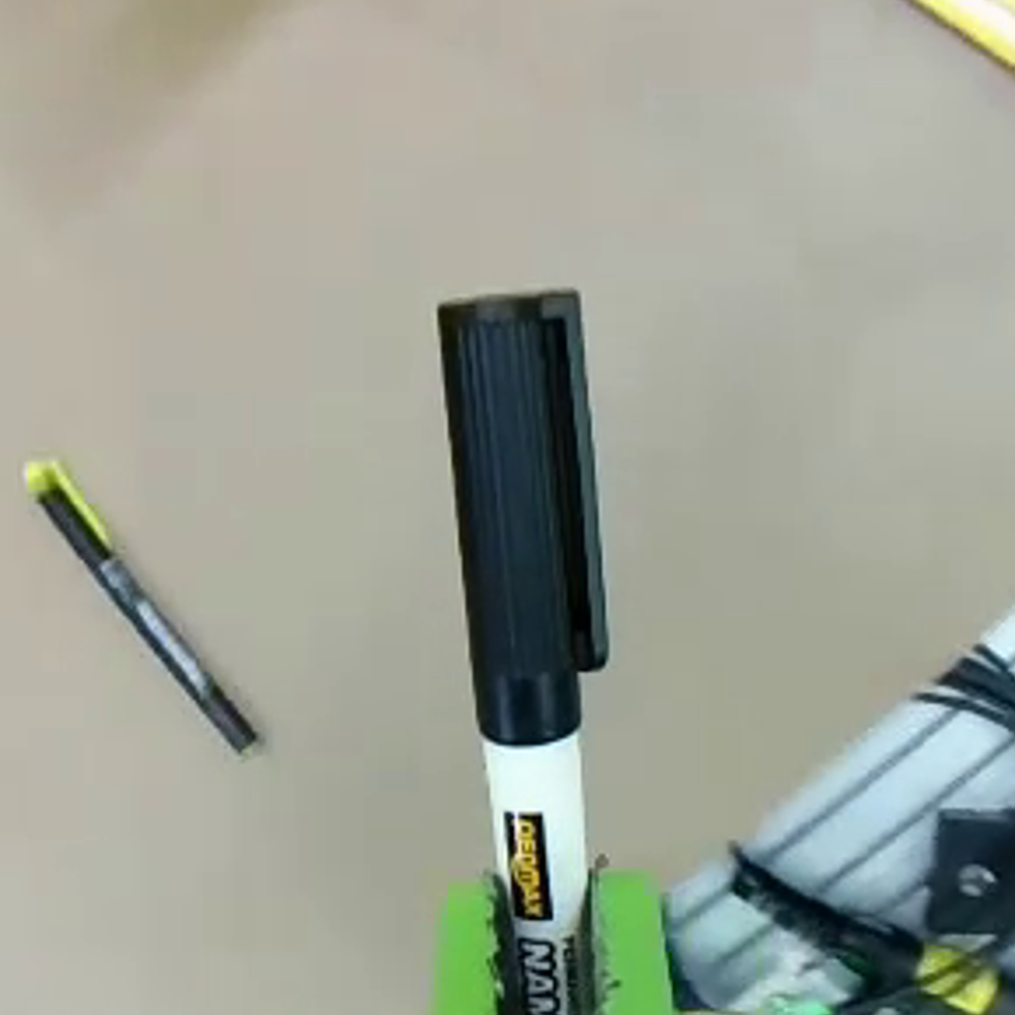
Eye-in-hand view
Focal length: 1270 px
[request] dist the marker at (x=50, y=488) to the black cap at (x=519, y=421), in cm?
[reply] 36.3 cm
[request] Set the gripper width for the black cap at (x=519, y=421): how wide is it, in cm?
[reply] 1.4 cm
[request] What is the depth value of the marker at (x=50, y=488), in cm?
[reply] 45.2 cm
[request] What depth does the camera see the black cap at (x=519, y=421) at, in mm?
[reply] 127 mm
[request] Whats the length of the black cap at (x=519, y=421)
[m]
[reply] 0.047 m
